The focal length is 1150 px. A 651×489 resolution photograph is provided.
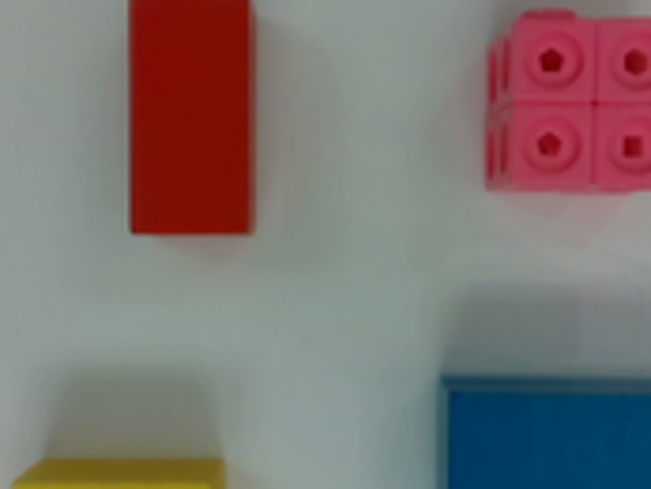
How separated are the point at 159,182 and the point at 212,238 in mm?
33

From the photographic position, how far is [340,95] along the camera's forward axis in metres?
0.309

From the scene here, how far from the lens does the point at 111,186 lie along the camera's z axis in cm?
30.9

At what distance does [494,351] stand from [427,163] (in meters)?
0.054

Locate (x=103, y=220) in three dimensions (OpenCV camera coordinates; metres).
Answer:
(-0.060, -0.007, 0.310)

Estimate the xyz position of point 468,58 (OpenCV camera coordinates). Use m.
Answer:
(0.038, -0.050, 0.309)

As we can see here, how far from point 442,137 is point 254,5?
0.061 meters

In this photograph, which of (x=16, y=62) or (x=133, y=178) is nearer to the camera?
(x=133, y=178)

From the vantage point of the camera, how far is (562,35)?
0.892 ft

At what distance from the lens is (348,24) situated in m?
0.309

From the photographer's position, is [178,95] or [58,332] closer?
[178,95]

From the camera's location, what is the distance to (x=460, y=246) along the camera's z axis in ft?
1.017

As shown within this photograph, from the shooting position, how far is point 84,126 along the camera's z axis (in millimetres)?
309

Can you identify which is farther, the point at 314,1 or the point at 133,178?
the point at 314,1

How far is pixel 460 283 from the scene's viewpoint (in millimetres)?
310

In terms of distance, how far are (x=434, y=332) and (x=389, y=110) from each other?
61 millimetres

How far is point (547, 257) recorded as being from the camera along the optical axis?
12.21 inches

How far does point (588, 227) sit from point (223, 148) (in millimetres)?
101

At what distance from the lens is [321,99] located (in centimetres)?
30.9

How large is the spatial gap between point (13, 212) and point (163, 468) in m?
0.079

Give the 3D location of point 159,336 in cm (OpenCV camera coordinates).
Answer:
(-4.5, 2.5, 31.0)
